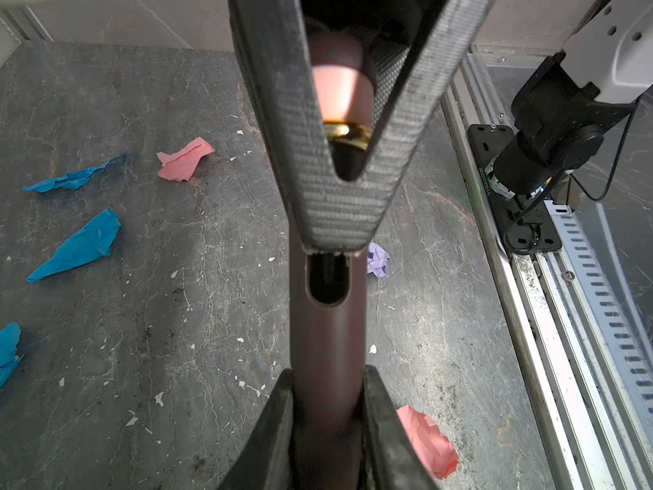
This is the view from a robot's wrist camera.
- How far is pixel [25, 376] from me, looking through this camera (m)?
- 0.256 metres
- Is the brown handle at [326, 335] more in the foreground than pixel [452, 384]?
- yes
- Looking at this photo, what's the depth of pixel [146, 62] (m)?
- 0.443 metres
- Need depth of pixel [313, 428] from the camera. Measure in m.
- 0.076 metres
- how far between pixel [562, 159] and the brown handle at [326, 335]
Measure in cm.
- 32.7 centimetres
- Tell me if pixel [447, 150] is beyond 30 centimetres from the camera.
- yes
